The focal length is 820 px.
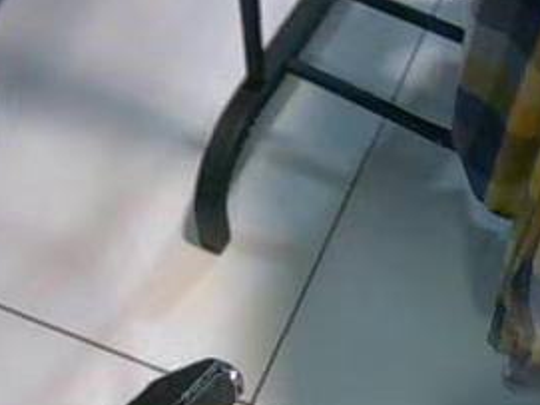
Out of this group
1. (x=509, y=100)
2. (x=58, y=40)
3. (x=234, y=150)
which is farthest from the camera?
(x=58, y=40)

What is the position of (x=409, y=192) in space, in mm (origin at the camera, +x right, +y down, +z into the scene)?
(147, -11, 847)

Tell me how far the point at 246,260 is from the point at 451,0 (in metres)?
0.41

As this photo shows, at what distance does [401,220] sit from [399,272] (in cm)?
6.0

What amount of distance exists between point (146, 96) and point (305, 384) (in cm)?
36.7

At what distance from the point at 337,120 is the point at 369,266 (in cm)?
17.6

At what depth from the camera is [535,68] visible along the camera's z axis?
0.44 meters

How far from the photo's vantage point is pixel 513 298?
448 mm

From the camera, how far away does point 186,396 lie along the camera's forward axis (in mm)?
102

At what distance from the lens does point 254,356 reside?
30.14 inches

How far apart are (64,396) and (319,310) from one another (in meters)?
0.25

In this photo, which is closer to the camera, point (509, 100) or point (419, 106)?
point (509, 100)

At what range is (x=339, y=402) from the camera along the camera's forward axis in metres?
0.74

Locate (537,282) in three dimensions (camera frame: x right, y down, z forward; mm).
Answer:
(136, 40, 394)

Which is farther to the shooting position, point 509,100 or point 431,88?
point 431,88

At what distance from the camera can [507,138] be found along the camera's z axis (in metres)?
0.50

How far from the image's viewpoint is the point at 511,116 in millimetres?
483

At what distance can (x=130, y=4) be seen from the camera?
983mm

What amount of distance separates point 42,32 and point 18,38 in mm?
26

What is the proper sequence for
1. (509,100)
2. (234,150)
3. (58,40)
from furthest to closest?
(58,40)
(234,150)
(509,100)

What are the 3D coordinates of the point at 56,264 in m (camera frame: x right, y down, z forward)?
(-0.206, 0.063, 0.830)

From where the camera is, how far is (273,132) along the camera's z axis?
88.6 centimetres
